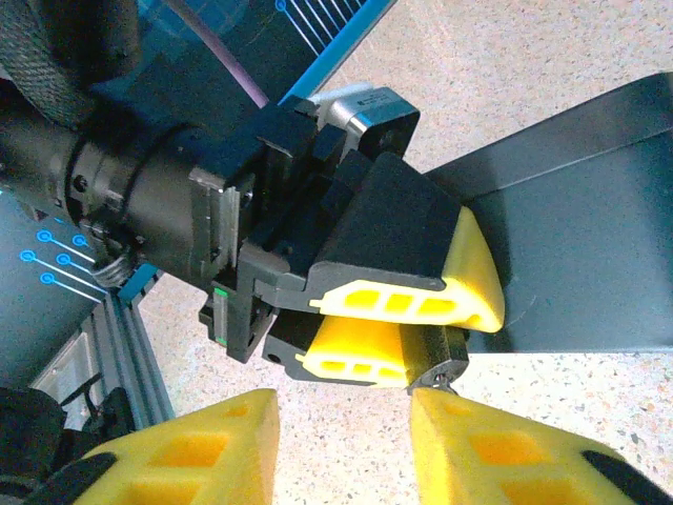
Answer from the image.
Q: How far is the surface at x=201, y=96 to the surface at x=242, y=189 (inches)? No need to be exact. Format: JSON
A: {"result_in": 23}
Q: How far is the surface at x=319, y=154 to the surface at x=107, y=58 (inches)? No need to be exact. Format: JSON
A: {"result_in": 3}
Q: How far is the surface at x=225, y=455 to the surface at x=149, y=165 (inches)? No need to be exact. Format: JSON
A: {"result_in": 4}
Q: Depth estimate for the surface at x=319, y=154, please. [inches] No need to be exact. Format: JSON
A: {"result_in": 5}
Q: nearer the camera? the surface at x=225, y=455 or the surface at x=242, y=189
Format: JSON
A: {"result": "surface at x=225, y=455"}
